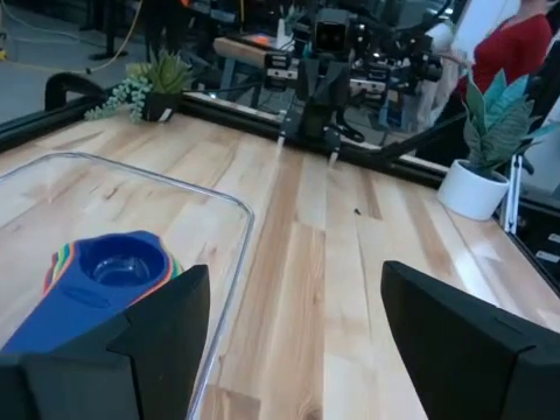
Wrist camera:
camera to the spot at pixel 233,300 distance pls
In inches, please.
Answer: Around 13.1 inches.
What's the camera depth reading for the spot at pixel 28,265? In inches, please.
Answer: Around 11.7 inches.
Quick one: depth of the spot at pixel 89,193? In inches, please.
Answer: Around 16.2 inches.
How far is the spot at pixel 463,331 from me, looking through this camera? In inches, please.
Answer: Around 2.8 inches.
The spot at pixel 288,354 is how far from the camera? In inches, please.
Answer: Around 11.7 inches.
